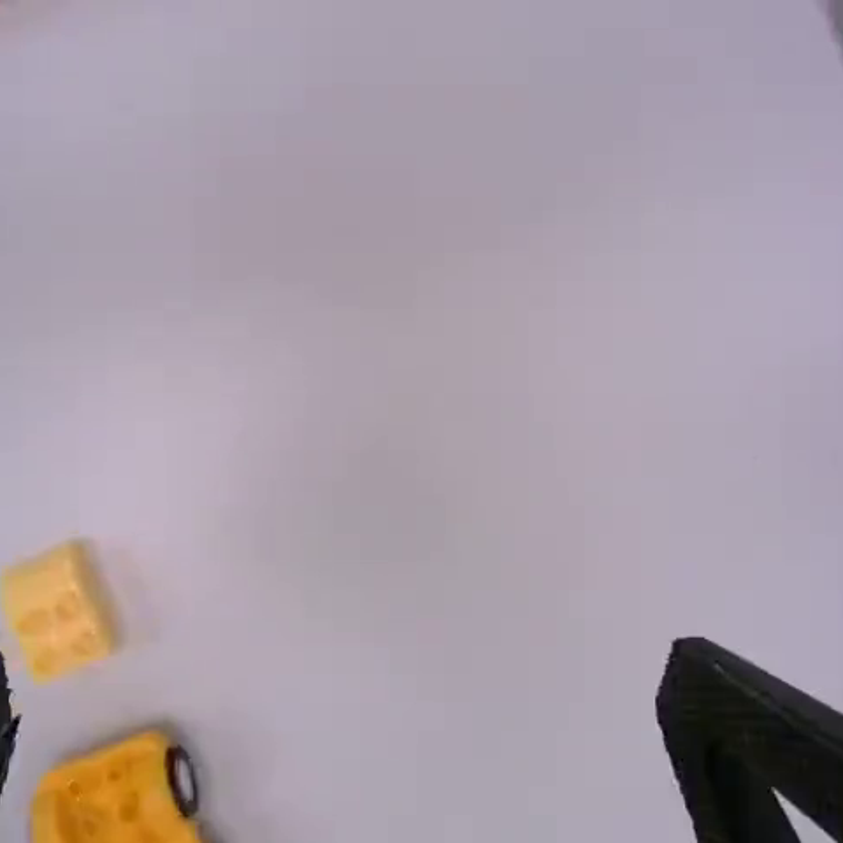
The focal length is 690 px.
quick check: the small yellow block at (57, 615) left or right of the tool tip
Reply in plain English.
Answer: My answer: left.
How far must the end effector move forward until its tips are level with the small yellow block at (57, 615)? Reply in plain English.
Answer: Around 0.138 m to go.
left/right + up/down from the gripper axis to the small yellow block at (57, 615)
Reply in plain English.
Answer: Move the gripper 0.109 m left and 0.109 m down.
